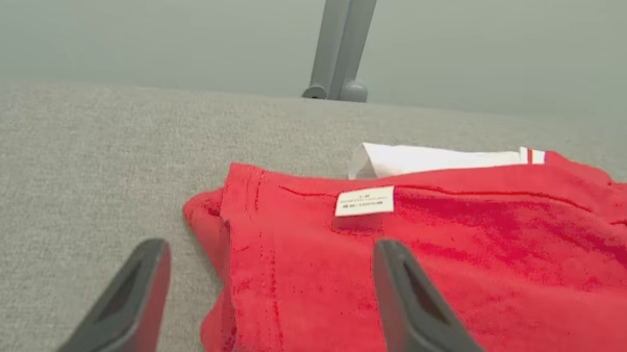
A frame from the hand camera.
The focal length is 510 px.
Range to the garment @ 484,306?
0.216 m
Which is the far one, the spot at pixel 421,231 or the spot at pixel 165,99?
the spot at pixel 165,99
Report the depth value at the spot at pixel 424,44.
0.726 m
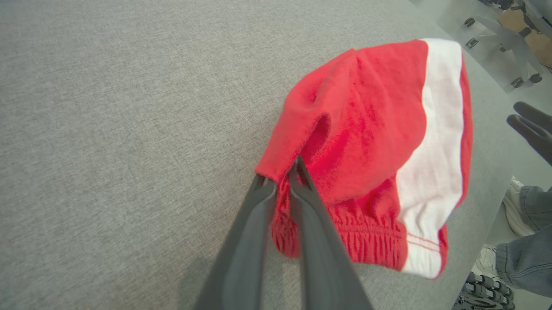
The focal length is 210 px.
Range to the spot at pixel 370,280?
0.151 m
Which is the far one, the spot at pixel 76,49 or the spot at pixel 148,283?
the spot at pixel 76,49
Report the depth value at the spot at pixel 125,161.
0.132 m
